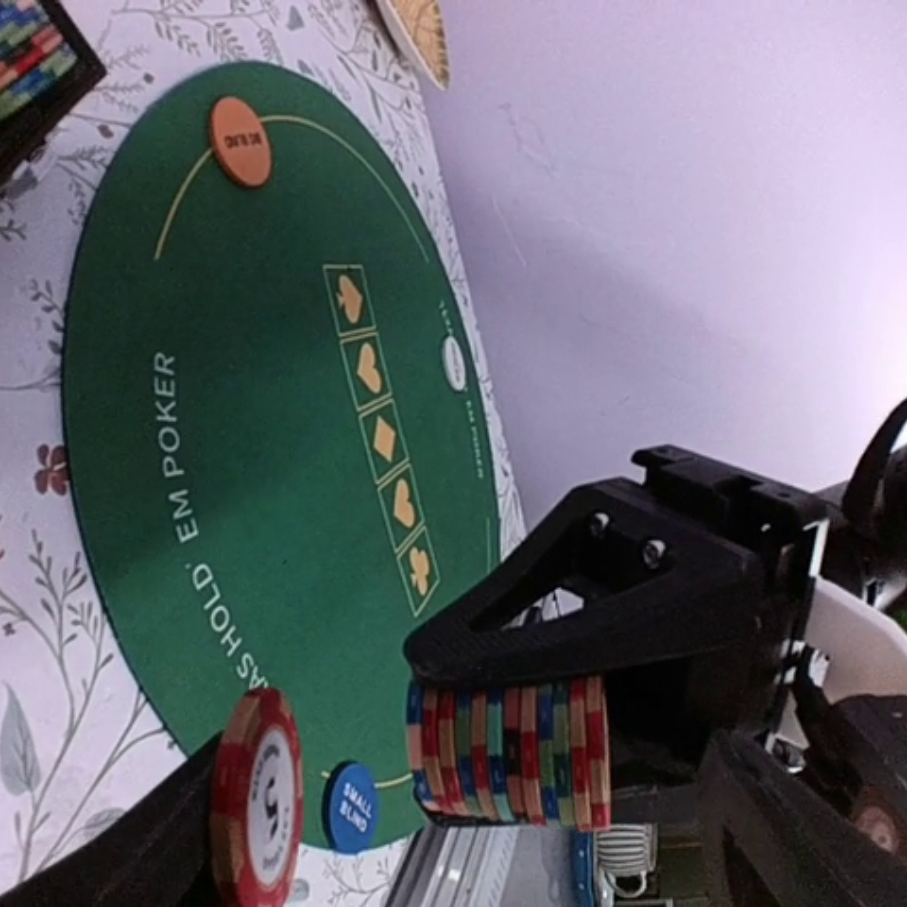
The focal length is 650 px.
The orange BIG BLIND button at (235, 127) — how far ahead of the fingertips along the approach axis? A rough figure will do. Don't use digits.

Two hundred fifty-four millimetres.

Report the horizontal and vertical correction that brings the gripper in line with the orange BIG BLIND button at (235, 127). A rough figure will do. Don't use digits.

Left one hundred twenty-two millimetres, up one hundred ten millimetres.

